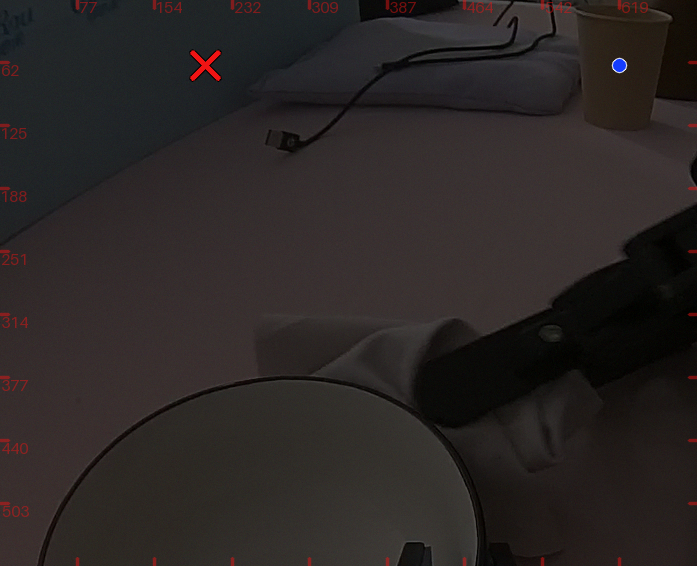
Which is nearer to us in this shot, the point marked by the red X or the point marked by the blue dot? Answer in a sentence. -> Between the point marked by the red X and the point marked by the blue dot, the one that comes first in depth is the point marked by the blue dot.
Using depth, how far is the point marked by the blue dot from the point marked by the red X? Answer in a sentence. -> The direct distance between the point marked by the blue dot and the point marked by the red X works out to 353 mm.
